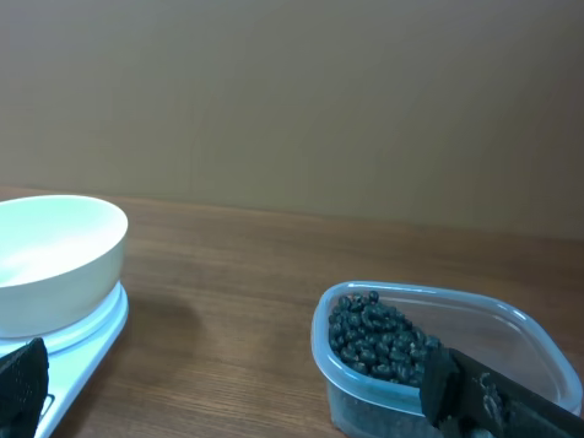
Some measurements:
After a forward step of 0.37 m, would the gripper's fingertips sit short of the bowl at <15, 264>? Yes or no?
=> no
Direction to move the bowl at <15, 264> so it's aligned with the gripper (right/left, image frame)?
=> right
